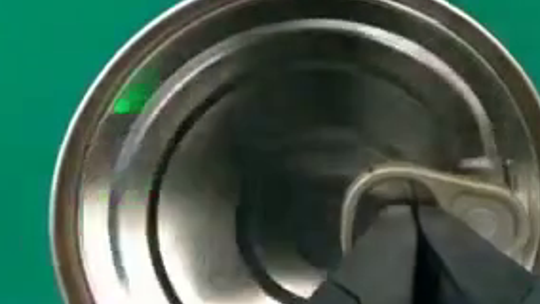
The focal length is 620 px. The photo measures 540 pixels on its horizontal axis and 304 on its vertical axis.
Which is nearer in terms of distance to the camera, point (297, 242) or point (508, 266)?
point (508, 266)

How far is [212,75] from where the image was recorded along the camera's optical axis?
0.12 meters

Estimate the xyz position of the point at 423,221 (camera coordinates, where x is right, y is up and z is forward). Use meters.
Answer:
(0.024, -0.011, 0.094)

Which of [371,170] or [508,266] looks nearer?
[508,266]

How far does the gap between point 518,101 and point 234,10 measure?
0.189 feet

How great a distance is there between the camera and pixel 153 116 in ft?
0.41

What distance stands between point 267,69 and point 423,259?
54 millimetres

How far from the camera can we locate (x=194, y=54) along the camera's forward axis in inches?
4.81

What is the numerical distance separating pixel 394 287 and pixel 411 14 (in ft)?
0.20

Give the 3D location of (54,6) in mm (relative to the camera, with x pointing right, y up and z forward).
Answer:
(-43, 29, 129)

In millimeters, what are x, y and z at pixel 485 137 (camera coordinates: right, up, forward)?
(43, 3, 119)

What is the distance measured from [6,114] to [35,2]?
0.96 inches

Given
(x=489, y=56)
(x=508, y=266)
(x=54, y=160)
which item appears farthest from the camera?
(x=54, y=160)

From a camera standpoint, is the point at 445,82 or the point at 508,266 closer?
the point at 508,266

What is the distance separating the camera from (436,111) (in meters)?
0.12

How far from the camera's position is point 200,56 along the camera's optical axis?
12.2cm

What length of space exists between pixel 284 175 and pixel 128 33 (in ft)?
0.14

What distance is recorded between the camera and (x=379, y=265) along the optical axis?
3.08 inches

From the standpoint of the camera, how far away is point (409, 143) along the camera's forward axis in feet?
0.40

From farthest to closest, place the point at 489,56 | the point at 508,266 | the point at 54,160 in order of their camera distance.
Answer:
the point at 54,160, the point at 489,56, the point at 508,266

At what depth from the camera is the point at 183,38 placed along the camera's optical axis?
0.12 meters

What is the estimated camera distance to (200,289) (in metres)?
0.13

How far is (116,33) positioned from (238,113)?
0.03 metres
